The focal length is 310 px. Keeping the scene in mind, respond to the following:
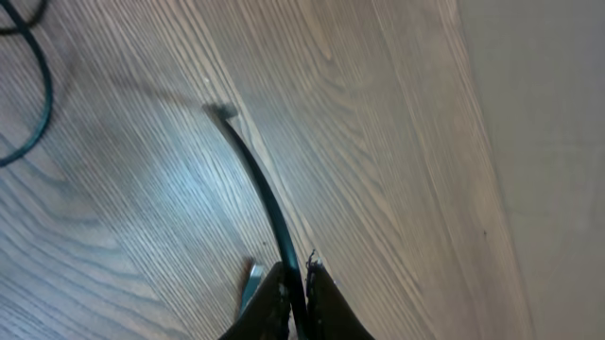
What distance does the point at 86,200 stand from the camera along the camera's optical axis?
24.7 centimetres

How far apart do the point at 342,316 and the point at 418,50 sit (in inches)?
17.35

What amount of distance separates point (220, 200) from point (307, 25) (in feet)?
0.69

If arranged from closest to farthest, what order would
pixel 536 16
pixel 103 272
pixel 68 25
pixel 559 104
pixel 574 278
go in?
pixel 68 25, pixel 103 272, pixel 536 16, pixel 559 104, pixel 574 278

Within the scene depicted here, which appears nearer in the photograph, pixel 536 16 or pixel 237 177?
pixel 237 177

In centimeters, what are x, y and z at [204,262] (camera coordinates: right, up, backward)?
(-9.7, -8.9, -30.0)

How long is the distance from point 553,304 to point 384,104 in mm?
573

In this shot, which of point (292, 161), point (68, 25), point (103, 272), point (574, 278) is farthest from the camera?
point (574, 278)

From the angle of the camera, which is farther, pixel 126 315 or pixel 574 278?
pixel 574 278

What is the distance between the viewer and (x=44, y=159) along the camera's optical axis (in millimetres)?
231

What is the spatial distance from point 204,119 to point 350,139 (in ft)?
0.57

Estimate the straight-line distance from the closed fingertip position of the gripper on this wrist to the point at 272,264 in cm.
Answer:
25.5

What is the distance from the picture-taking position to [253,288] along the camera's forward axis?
1.078ft

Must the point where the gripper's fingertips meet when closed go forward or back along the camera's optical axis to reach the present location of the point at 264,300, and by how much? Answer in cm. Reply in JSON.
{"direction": "back", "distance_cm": 2.8}

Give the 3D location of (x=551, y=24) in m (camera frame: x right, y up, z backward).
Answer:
(0.320, 0.189, -0.391)

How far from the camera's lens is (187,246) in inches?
11.43

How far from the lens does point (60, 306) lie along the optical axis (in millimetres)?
244

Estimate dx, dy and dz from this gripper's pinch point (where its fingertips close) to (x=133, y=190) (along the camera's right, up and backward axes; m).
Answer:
(-0.145, 0.017, -0.168)

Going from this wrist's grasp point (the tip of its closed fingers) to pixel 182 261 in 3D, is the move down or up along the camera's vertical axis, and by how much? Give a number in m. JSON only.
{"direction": "down", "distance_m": 0.052}

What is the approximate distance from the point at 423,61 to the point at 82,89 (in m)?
0.41

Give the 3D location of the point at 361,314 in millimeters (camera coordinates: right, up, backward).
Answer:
(79, -194, -414)

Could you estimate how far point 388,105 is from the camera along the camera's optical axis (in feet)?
1.33

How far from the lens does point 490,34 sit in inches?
17.67

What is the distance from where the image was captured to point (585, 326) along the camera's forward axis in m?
0.58

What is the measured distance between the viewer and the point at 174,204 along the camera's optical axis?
0.28 m

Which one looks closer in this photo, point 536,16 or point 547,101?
point 536,16

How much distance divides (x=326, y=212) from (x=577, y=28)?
1.260ft
